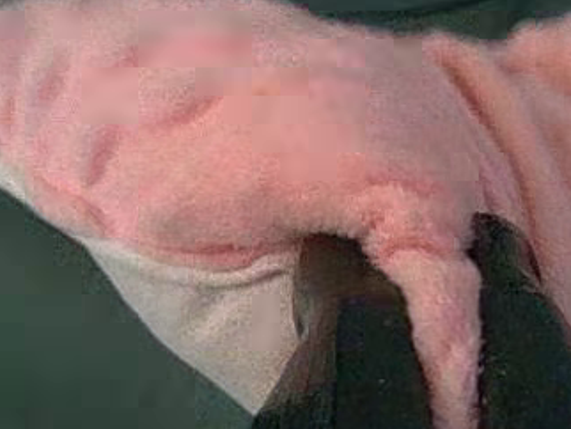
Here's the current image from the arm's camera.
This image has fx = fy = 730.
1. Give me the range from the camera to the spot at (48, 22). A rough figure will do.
Approximately 15 centimeters
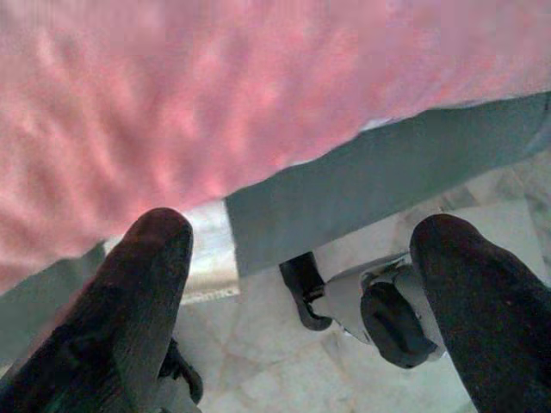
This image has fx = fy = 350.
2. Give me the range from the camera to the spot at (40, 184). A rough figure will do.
Approximately 12 centimeters
